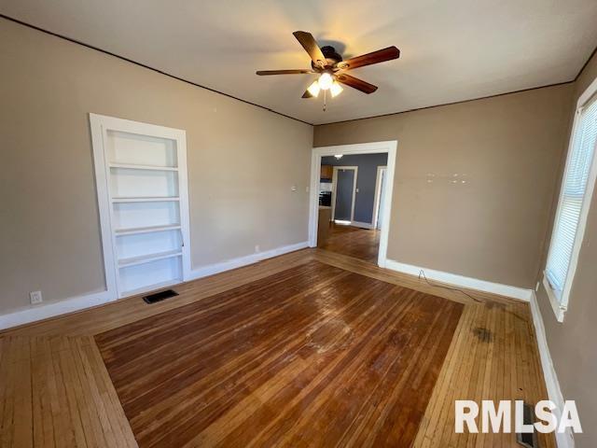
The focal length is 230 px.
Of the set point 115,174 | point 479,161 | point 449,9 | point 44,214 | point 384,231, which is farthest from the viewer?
point 384,231

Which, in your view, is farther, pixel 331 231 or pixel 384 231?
pixel 331 231

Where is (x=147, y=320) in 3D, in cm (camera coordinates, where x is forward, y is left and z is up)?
(244, 157, -101)

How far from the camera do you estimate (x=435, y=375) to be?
1.84 metres

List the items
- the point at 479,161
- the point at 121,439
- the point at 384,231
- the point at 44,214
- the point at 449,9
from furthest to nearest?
the point at 384,231 → the point at 479,161 → the point at 44,214 → the point at 449,9 → the point at 121,439

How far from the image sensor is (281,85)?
3.03 meters

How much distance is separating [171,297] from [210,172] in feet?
5.91

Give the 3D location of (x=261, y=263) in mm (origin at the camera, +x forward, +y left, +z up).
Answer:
(4273, 673, -724)

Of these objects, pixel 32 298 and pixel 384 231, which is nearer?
pixel 32 298

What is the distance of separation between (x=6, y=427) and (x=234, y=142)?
3479 mm

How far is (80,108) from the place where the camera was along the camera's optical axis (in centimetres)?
237

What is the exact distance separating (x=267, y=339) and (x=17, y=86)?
3.17 metres

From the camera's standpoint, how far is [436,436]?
139 centimetres

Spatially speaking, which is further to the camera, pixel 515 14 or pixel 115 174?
pixel 115 174

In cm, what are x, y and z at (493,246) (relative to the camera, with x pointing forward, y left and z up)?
(327, -273, -32)

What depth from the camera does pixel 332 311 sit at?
9.02ft

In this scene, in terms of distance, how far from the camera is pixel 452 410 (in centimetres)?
156

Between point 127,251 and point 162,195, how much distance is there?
833mm

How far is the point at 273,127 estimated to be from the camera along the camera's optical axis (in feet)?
14.0

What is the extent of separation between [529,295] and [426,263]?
1.24 m

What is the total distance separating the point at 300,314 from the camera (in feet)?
8.73

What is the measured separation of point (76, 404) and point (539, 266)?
473 cm

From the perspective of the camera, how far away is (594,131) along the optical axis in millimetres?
1841
